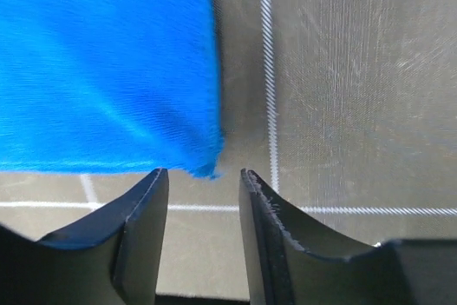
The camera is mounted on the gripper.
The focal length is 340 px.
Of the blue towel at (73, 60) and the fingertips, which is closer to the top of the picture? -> the blue towel at (73, 60)
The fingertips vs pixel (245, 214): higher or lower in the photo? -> higher
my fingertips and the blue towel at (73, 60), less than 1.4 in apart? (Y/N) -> N
